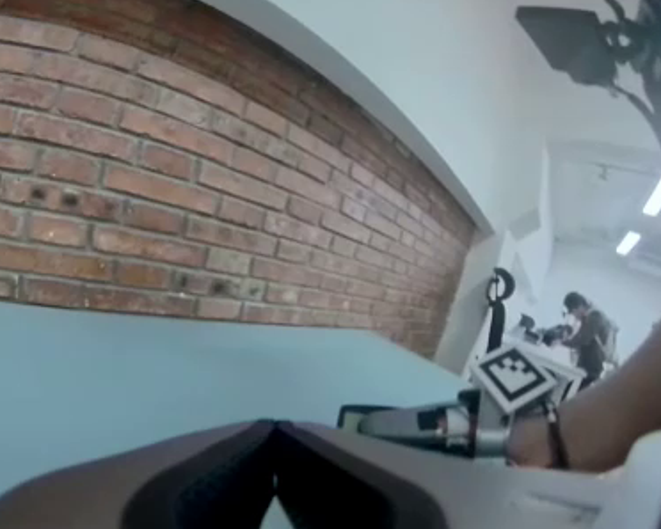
Seen from the camera, the brick wall seen at (107,185) lies at a depth of 0.4m.
The image puts the spot at pixel (491,228) at a depth of 1.5m.
Straight-line distance, the calculator seen at (354,419) to the brick wall seen at (107,185): 0.5m.
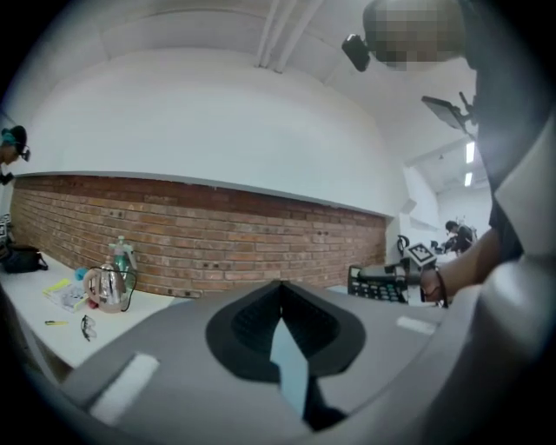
Seen from the camera, the spot at pixel (290,198) lies at a depth of 0.9m.
The image puts the spot at pixel (379,245) at a depth of 1.3m.
Straight-line distance, the spot at pixel (351,156) to the spot at pixel (316,203): 0.6m.
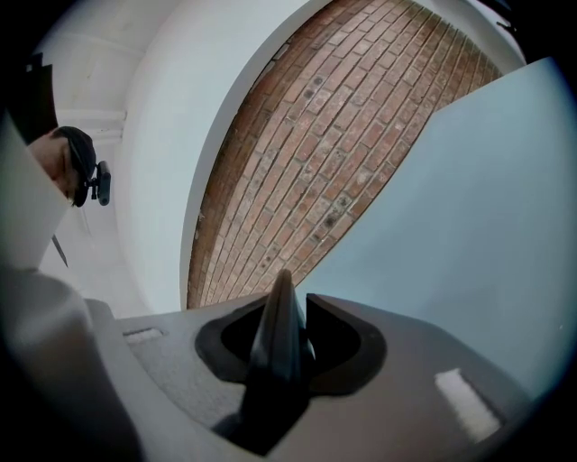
Seen from the camera, the spot at pixel (412,165) lies at a depth of 0.3m.
The image puts the spot at pixel (306,162) at a depth of 0.5m.
Straight-line distance, the spot at pixel (306,162) to the spot at pixel (245,264): 0.6m.
